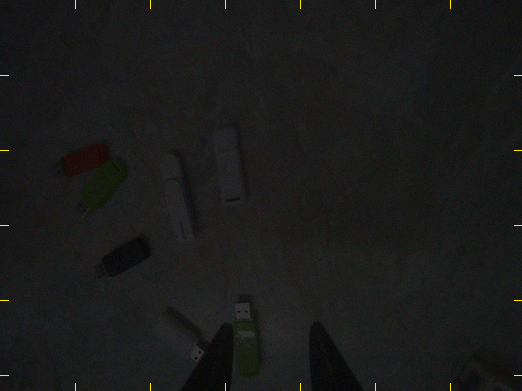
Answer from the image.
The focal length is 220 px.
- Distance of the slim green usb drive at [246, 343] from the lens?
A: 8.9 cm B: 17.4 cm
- B: 17.4 cm
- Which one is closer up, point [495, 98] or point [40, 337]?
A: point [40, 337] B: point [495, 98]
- B: point [495, 98]
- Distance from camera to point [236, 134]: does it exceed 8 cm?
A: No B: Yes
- B: Yes
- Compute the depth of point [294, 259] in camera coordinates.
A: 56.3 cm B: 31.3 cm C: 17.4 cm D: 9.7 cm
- C: 17.4 cm
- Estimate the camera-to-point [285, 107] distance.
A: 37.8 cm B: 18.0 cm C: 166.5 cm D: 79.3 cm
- B: 18.0 cm
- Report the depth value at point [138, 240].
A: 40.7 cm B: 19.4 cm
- B: 19.4 cm
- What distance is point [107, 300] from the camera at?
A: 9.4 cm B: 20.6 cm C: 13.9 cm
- B: 20.6 cm
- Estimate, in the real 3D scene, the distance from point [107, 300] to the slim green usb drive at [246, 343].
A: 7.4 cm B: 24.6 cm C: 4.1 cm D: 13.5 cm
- D: 13.5 cm
